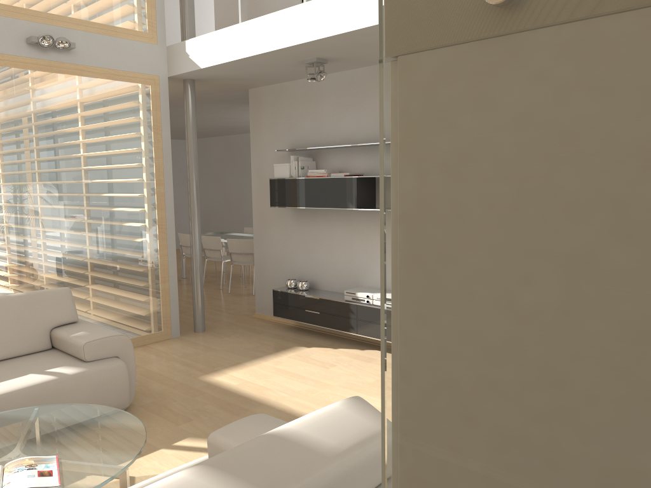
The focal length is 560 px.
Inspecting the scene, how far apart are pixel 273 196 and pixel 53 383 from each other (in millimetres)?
3053

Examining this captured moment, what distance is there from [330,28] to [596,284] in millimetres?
4250

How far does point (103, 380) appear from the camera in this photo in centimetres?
377

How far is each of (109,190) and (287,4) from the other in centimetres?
271

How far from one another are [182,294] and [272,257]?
236cm

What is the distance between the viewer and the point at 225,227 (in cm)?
1330

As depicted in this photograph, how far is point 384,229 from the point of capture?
1.29ft

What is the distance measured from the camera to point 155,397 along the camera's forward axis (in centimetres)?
431

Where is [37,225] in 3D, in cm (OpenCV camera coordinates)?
(-250, -16, 489)

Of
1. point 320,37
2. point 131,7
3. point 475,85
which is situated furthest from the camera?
point 131,7

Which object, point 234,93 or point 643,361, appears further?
point 234,93

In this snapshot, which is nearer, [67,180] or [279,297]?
[67,180]

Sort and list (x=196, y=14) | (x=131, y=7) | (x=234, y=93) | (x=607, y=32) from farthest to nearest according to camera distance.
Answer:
(x=196, y=14)
(x=234, y=93)
(x=131, y=7)
(x=607, y=32)

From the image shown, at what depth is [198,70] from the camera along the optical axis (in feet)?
17.7

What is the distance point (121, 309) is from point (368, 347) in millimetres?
2440

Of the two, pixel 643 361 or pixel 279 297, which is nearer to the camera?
pixel 643 361

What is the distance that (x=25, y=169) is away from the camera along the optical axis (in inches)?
188

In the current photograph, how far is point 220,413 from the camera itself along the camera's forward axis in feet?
13.1

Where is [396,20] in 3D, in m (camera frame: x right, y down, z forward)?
(0.05, -0.15, 0.37)

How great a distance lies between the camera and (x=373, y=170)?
5.45 m

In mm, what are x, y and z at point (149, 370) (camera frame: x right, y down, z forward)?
(-1541, 1106, 4942)

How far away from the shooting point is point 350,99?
5.55 metres

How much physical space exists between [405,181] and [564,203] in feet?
0.34
